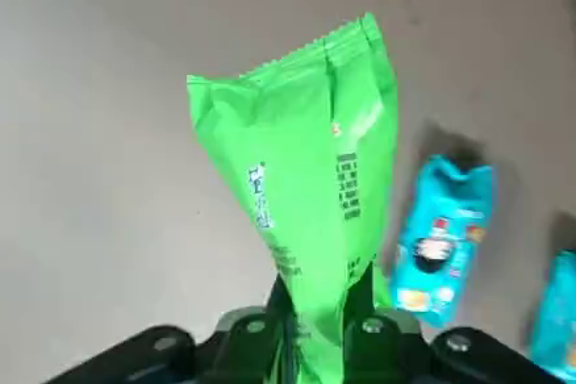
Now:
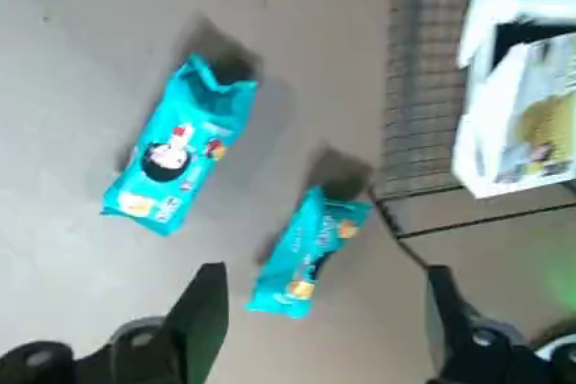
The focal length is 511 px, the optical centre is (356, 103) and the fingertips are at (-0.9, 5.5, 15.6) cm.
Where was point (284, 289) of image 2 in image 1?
[563, 365]
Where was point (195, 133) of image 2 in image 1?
[453, 222]
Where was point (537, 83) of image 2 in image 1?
out of view
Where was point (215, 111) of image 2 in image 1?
[465, 198]
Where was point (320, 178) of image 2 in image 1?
[560, 245]
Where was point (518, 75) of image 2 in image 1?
out of view
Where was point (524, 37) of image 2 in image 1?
out of view
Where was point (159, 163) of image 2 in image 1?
[427, 256]
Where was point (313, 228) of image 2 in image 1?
[574, 294]
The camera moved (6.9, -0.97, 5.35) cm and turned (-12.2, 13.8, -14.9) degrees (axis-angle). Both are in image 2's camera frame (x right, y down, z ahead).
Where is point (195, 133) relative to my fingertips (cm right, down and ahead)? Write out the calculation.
In image 1: (453, 222)
Lens distortion: small
With the camera's turn undone = (453, 222) rotated by (12.2, -13.8, 14.9) degrees = (310, 115)
Shift in x = 310 - 195 = 115 px
Pixels from centre = 310 - 356 = -46 px
Depth = (focal length × move right - pixels from centre × move ahead) / shift = (511 × 6.9 - (-46) × 5.35) / 115 = (3525.9 - (-246.1)) / 115 = 3772 / 115 = 32.8 cm
Right of the camera = (x - centre x) × depth / focal length = (195 - 356) × 32.8 / 511 = -10.3 cm
Down from the camera = (y - centre y) × depth / focal length = (133 - 103) × 32.8 / 511 = 1.9 cm
Offset = (right, down, depth) - fingertips = (-10.3, 1.9, 32.8) - (-0.9, 5.5, 15.6) = (-9.4, -3.6, 17.2) cm
Would closing now pinch that exact spot? no
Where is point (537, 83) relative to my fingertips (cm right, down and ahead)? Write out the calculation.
In image 1: out of view, so can't triangulate
Estimated depth ≈ 35.2 cm
Right of the camera = (x - centre x) × depth / focal length = (537 - 356) × 35.2 / 511 = 12.5 cm
Down from the camera = (y - centre y) × depth / focal length = (83 - 103) × 35.2 / 511 = -1.4 cm
Offset = (right, down, depth) - fingertips = (12.5, -1.4, 35.2) - (-0.9, 5.5, 15.6) = (13.4, -6.9, 19.6) cm
Would closing now pinch that exact spot? no
